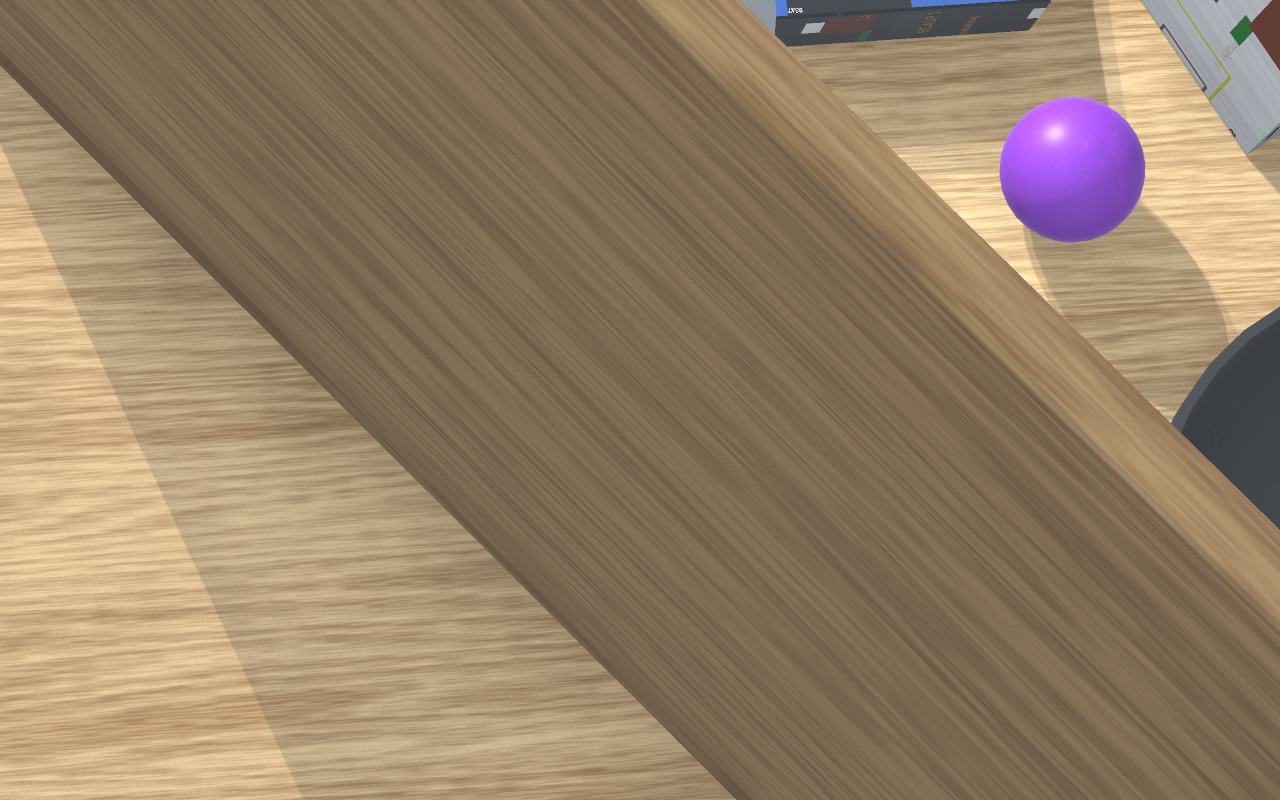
**quick q: the spot at pixel column 1142, row 675 farther from cam than the spot at pixel column 17, row 2? True or false?**
false

**Which one is farther, camera-wise: the spot at pixel column 1107, row 645 or the spot at pixel column 552, row 506?**
the spot at pixel column 552, row 506

**Straight-line distance, the spot at pixel column 683, row 714 to the ball at column 1072, row 169? Don't use digits.**
twenty centimetres

**How much distance separates the camera from the spot at pixel column 683, row 714? Don't use digits.**
one hundred six centimetres

